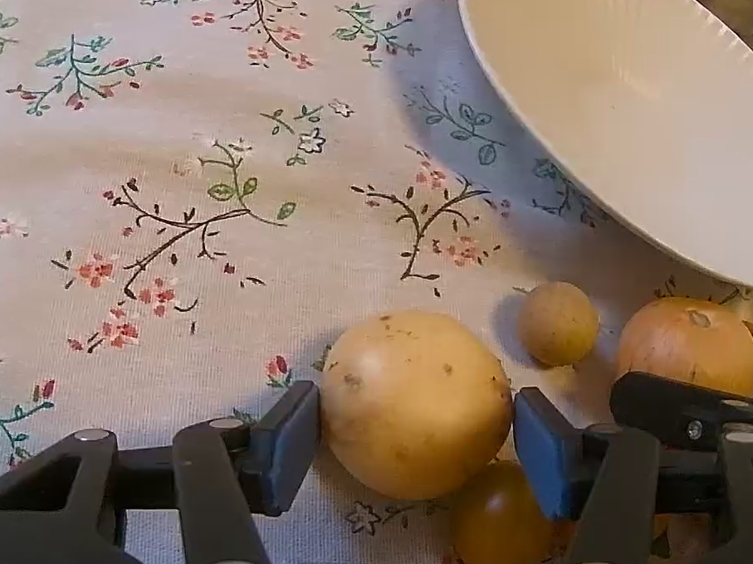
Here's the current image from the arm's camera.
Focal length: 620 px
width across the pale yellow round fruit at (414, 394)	1.8 in.
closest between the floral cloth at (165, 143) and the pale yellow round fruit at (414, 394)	The pale yellow round fruit.
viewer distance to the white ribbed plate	11.8 in.
